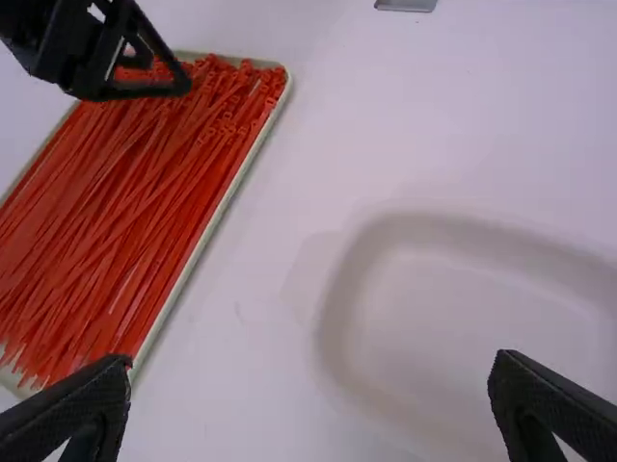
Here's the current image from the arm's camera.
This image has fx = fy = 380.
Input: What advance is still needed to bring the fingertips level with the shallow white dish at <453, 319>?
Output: 13.3 cm from the fingertips.
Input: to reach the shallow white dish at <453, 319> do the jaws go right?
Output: Yes.
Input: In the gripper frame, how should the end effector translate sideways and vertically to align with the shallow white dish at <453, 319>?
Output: You'd move 9.5 cm right and 8.8 cm down.
